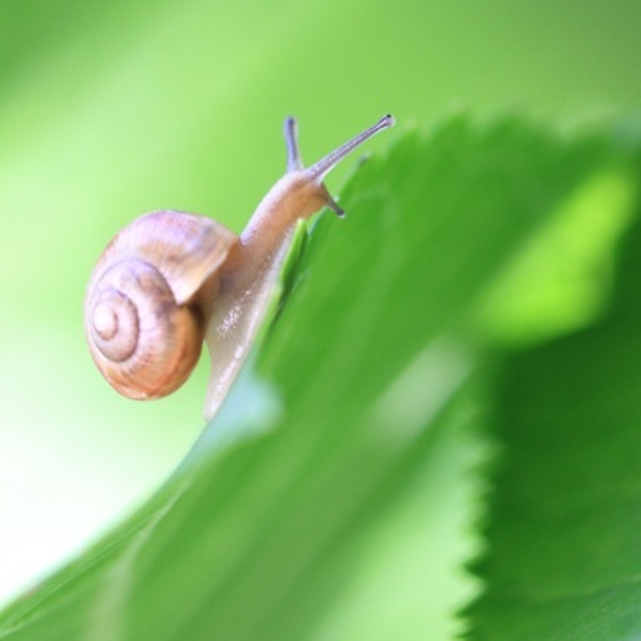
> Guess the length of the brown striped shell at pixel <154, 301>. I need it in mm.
Approx. 14 millimeters
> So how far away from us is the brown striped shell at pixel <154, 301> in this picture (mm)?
Approx. 135 millimeters
